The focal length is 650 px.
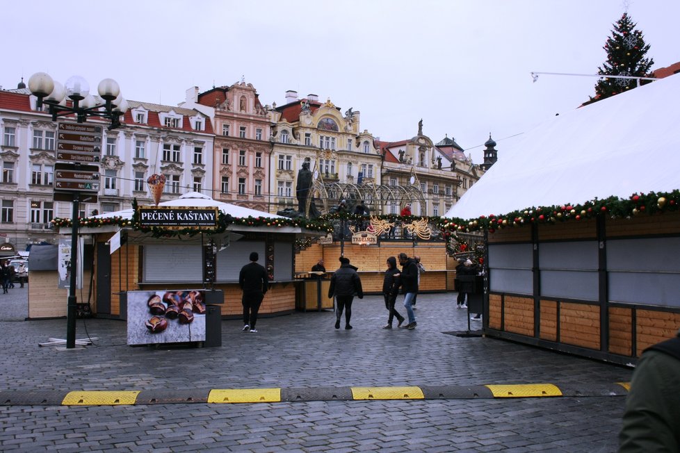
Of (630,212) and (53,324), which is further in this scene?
(53,324)

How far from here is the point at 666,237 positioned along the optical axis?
31.6 feet

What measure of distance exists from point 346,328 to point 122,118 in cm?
5011

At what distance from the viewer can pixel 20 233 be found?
54.8m

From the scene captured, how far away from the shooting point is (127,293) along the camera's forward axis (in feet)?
40.0

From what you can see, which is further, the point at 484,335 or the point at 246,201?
the point at 246,201

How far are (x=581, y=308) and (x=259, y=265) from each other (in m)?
6.95

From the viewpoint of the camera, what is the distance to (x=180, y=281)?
1769 centimetres

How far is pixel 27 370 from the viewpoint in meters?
9.77

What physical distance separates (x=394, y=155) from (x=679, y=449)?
7750 cm

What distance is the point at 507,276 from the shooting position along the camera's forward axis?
1367 centimetres

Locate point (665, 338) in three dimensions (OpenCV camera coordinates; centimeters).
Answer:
(479, 164, 955)

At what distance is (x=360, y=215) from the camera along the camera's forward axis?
29.7m

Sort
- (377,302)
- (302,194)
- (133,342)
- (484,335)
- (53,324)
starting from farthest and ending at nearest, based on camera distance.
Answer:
(302,194) > (377,302) > (53,324) > (484,335) > (133,342)

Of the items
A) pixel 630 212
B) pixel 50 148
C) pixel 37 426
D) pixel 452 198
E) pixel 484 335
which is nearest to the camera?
pixel 37 426

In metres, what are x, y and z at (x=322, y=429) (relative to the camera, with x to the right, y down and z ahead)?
(-0.18, 2.09, 6.68)

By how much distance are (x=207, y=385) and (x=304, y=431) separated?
2.57m

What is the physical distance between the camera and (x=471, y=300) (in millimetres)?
14734

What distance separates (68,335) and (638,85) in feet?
42.1

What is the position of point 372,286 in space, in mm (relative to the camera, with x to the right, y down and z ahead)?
(1482, 2757, 29734)

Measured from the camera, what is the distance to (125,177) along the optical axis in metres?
58.6

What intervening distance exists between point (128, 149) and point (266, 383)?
2133 inches

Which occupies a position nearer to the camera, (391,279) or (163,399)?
(163,399)
